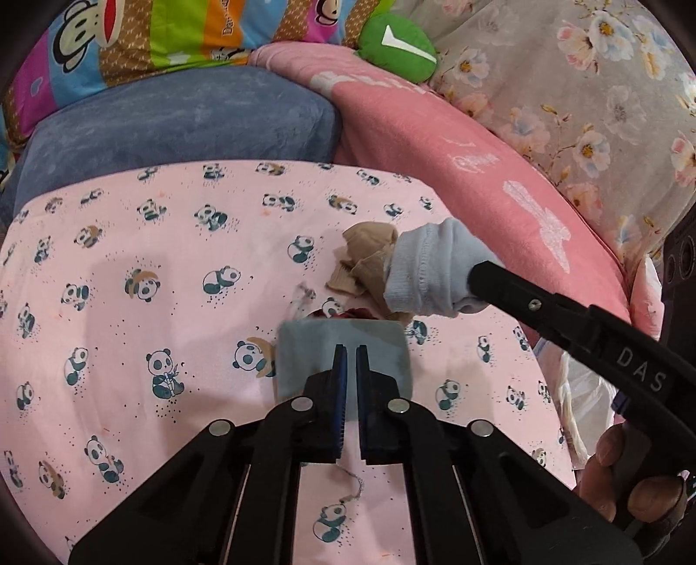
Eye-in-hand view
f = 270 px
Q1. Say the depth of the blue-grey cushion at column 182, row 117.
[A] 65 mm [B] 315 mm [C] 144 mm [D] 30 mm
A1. B

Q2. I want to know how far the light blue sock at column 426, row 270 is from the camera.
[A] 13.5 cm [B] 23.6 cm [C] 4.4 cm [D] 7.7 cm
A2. A

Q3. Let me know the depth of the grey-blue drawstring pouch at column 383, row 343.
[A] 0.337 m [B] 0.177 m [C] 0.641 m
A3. B

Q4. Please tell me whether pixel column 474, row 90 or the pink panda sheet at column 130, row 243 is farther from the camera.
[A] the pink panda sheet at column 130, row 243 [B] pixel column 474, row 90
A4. B

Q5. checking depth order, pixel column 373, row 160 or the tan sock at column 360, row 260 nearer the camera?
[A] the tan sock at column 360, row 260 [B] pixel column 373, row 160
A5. A

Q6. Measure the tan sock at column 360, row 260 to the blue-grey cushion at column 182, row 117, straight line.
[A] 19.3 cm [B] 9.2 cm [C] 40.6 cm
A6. C

